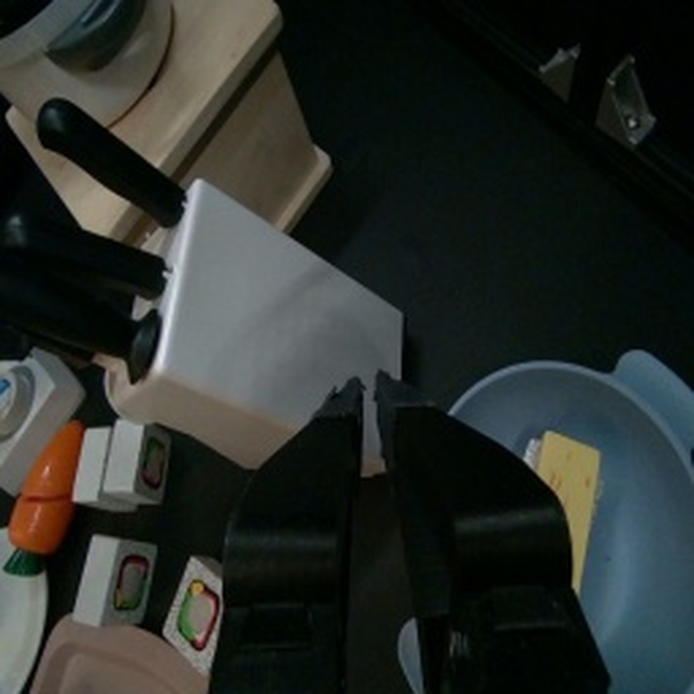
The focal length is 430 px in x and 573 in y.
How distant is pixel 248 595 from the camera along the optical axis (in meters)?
0.07

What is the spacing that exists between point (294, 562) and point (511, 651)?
35mm

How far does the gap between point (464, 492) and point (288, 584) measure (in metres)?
0.03

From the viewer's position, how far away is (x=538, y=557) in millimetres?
71

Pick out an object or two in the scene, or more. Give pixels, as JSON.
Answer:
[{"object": "knife block", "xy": [258, 340]}]

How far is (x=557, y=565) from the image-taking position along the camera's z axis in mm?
71

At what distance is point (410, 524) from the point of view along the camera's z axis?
11.4 cm

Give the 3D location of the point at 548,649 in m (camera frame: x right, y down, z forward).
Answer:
(0.031, 0.035, 0.065)

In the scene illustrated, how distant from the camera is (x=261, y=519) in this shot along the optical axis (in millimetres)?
74

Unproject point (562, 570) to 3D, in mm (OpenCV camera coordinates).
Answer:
(36, 28, 71)

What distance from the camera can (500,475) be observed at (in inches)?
3.20

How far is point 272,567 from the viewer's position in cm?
7.0

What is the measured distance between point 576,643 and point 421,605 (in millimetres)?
43

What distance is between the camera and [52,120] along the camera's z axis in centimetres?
16.6
